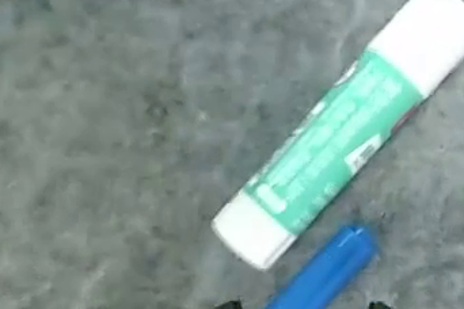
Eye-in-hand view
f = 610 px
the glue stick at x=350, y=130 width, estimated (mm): 19
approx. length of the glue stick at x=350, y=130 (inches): 3
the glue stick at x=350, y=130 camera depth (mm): 147
